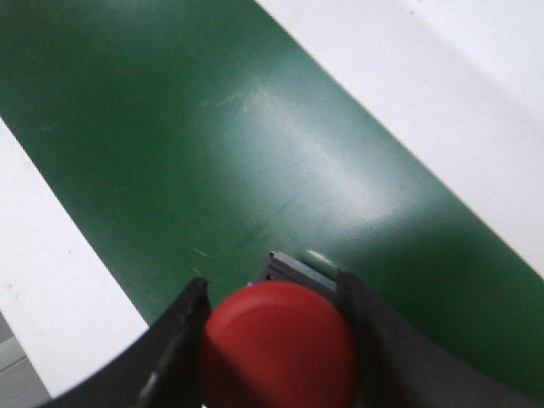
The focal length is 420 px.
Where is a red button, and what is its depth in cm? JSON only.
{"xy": [278, 348], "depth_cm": 9.0}
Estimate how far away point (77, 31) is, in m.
0.24
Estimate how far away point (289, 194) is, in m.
0.20
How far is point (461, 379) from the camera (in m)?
0.07
